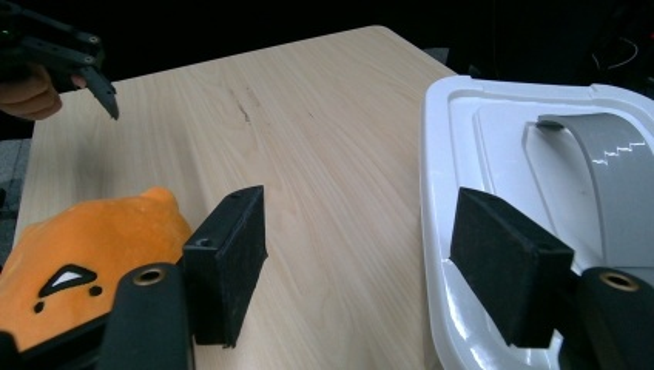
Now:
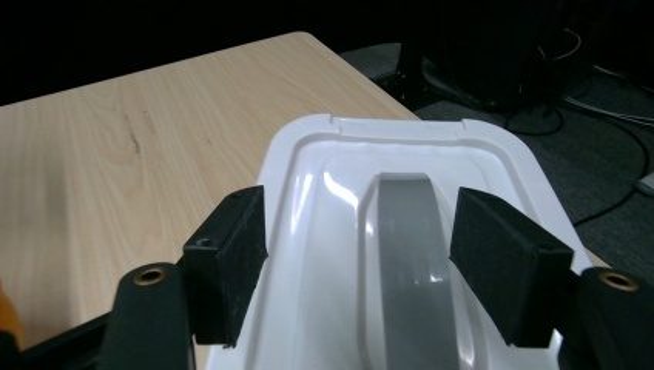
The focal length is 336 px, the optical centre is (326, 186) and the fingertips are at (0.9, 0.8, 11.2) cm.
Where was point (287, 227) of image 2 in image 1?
[461, 159]
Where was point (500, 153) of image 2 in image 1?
[636, 112]
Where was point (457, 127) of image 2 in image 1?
[587, 90]
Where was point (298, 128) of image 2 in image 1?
[446, 85]
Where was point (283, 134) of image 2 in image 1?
[435, 88]
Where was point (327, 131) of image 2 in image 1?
[473, 88]
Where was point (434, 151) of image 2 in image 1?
[570, 109]
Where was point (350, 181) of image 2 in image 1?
[502, 128]
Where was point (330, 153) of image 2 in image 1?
[476, 107]
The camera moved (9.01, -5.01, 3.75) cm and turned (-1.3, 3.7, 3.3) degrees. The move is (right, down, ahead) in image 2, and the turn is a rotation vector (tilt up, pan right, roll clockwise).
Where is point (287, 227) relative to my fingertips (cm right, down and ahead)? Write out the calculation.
Match in image 1: (461, 159)
Lens distortion: small
With the camera's turn undone = (461, 159) rotated by (1.3, -3.7, -3.3) degrees = (435, 145)
Disparity in x = 435 − 287 = 148 px
Pixels from centre = 435 − 326 = 109 px
Depth = (focal length × move right − pixels from centre × move ahead) ÷ disparity = (336 × 9.01 − 109 × 3.75) ÷ 148 = (3027.36 − 408.75) ÷ 148 = 2618.61 ÷ 148 = 17.7 cm
Right of the camera = (x − centre x) × depth ÷ focal length = (287 − 326) × 17.7 ÷ 336 = -2.1 cm
Down from the camera = (y − centre y) × depth ÷ focal length = (227 − 186) × 17.7 ÷ 336 = 2.2 cm
Offset = (right, down, depth) − fingertips = (-2.1, 2.2, 17.7) − (0.9, 0.8, 11.2) = (-3.0, 1.4, 6.5) cm
Between the fingers? no
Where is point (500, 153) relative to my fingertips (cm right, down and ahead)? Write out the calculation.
Match in image 1: (636, 112)
Lens distortion: small
With the camera's turn undone = (636, 112) rotated by (1.3, -3.7, -3.3) degrees = (595, 92)
Disparity in x = 595 − 500 = 95 px
Pixels from centre = 595 − 326 = 269 px
Depth = (focal length × move right − pixels from centre × move ahead) ÷ disparity = (336 × 9.01 − 269 × 3.75) ÷ 95 = (3027.36 − 1008.75) ÷ 95 = 2018.61 ÷ 95 = 21.2 cm
Right of the camera = (x − centre x) × depth ÷ focal length = (500 − 326) × 21.2 ÷ 336 = 11.0 cm
Down from the camera = (y − centre y) × depth ÷ focal length = (153 − 186) × 21.2 ÷ 336 = -2.1 cm
Offset = (right, down, depth) − fingertips = (11.0, -2.1, 21.2) − (0.9, 0.8, 11.2) = (10.1, -2.9, 10.0) cm
Between the fingers? no
